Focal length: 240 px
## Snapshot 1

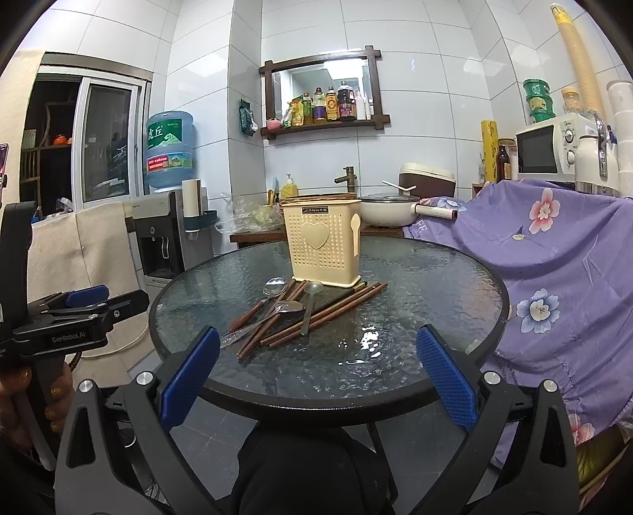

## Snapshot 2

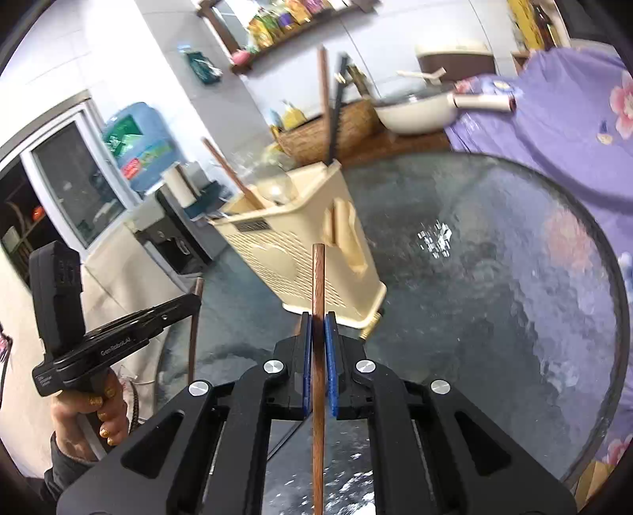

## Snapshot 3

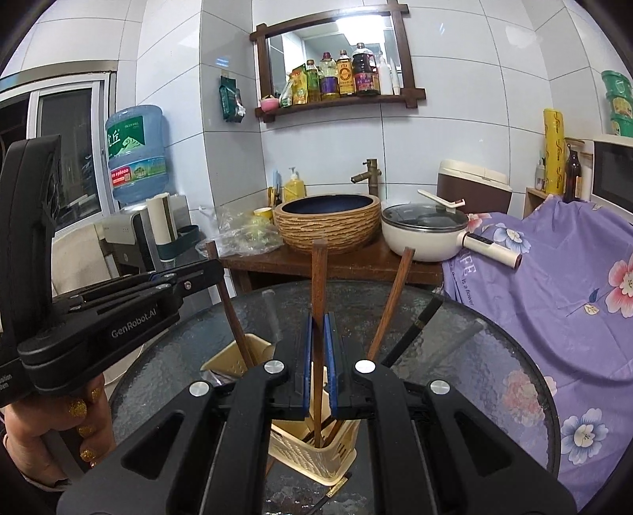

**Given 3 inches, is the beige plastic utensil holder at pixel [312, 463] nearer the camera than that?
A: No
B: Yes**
A

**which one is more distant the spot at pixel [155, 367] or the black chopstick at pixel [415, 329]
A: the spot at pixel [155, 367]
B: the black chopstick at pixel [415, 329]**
A

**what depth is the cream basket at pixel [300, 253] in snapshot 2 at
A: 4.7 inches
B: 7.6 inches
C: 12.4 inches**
B

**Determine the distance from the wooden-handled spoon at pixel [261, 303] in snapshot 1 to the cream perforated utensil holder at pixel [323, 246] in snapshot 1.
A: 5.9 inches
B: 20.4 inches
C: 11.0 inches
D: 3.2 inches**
A

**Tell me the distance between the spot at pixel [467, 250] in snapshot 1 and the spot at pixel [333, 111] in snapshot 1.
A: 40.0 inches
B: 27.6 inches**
A

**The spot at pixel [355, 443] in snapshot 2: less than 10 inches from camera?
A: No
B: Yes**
B

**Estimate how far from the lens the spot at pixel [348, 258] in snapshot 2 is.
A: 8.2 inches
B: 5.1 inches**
A

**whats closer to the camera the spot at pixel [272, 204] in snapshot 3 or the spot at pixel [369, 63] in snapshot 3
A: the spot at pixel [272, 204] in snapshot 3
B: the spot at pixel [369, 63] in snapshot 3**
B

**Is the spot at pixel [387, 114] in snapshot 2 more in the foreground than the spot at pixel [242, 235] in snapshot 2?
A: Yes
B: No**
B

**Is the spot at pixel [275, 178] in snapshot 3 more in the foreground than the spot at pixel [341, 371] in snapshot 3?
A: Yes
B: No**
B

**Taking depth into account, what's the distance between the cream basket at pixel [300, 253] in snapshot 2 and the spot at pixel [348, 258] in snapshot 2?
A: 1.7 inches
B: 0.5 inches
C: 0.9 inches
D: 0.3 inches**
A

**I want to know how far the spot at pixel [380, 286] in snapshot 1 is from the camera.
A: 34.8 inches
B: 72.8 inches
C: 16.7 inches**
C

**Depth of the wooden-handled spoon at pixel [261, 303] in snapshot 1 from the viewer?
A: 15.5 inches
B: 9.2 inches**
A

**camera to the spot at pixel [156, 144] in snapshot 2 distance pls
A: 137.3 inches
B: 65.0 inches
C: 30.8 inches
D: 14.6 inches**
C

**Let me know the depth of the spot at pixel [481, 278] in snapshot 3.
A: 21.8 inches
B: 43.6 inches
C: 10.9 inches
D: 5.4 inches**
A

